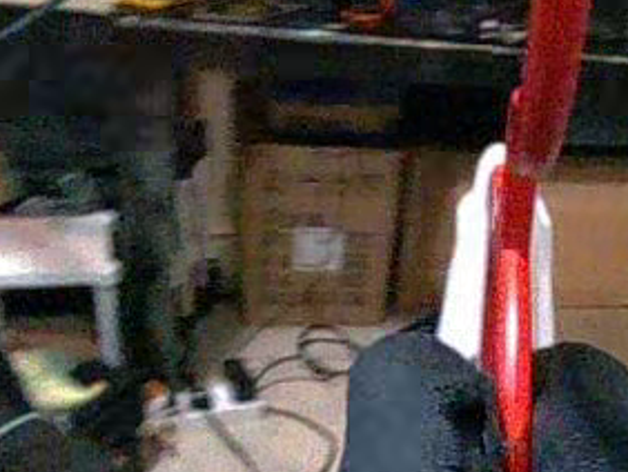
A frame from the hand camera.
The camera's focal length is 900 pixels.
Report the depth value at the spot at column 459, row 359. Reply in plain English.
In camera coordinates, the spot at column 459, row 359 has a depth of 8.5 cm.
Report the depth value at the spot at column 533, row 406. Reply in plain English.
In camera coordinates, the spot at column 533, row 406 has a depth of 7.8 cm.
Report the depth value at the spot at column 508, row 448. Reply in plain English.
In camera coordinates, the spot at column 508, row 448 has a depth of 7.2 cm.
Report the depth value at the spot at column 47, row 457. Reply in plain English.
In camera coordinates, the spot at column 47, row 457 has a depth of 94.4 cm.
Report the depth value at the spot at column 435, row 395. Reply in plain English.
In camera coordinates, the spot at column 435, row 395 has a depth of 7.7 cm.
